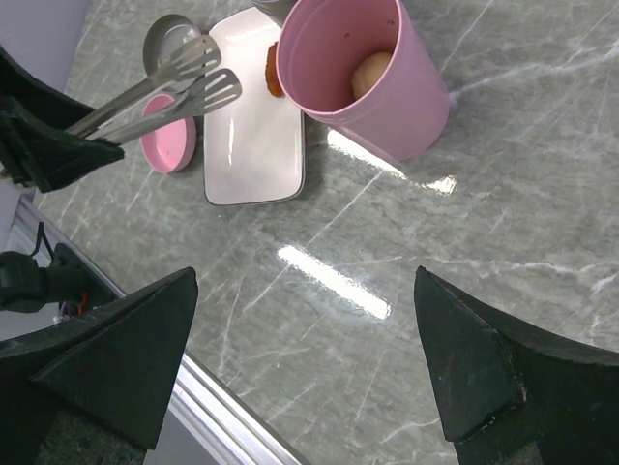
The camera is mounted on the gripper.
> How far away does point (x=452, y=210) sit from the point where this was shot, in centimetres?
~37.8 cm
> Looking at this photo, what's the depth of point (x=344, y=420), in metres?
~0.423 m
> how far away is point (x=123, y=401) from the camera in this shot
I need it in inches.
~3.7 in
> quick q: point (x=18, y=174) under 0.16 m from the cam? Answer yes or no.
no
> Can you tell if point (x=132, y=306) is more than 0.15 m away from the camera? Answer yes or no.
no
